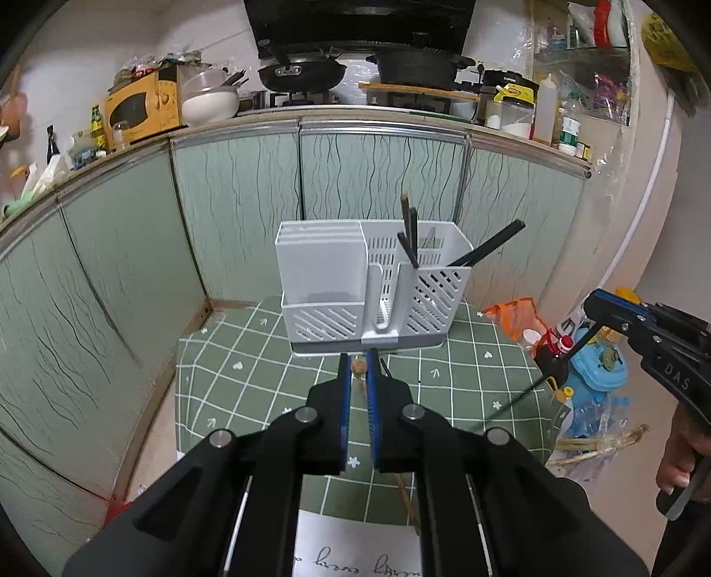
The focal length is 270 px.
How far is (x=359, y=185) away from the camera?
0.72 meters

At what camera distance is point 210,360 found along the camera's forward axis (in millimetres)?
378

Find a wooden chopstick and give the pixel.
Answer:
(358, 367)

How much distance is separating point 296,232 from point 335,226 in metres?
0.05

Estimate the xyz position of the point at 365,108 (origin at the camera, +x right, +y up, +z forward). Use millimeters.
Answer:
(25, 499, 603)

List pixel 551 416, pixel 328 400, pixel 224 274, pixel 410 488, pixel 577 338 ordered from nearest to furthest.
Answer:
1. pixel 328 400
2. pixel 410 488
3. pixel 551 416
4. pixel 577 338
5. pixel 224 274

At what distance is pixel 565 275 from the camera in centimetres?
74.0

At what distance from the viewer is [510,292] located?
0.88 m

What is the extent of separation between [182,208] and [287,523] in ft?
3.33

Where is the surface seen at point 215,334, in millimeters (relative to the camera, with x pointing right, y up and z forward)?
(-239, -66, 417)

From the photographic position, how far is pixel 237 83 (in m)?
0.59

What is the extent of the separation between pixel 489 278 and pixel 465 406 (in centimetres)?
63.1

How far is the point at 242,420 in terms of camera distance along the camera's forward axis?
314mm

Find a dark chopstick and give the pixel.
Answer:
(555, 373)

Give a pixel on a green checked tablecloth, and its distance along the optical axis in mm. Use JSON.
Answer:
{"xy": [249, 382], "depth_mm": 361}

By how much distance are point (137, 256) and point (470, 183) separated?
0.98m

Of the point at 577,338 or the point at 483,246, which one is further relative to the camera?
the point at 577,338

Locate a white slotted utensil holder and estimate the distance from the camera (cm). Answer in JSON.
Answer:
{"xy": [373, 284], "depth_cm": 32.9}

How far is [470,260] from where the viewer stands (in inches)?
12.41

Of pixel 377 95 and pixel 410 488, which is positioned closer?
pixel 410 488

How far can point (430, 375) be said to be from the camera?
0.39 meters
